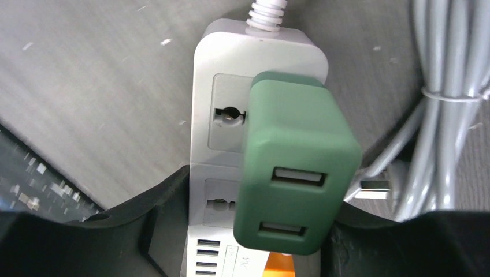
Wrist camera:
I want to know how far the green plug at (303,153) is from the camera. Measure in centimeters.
6.2 cm.
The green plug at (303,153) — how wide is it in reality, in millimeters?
29 mm.
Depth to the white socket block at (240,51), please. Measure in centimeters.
8.6 cm.
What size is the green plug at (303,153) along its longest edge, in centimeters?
6.1 cm.
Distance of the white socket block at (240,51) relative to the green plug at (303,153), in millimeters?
45 mm.
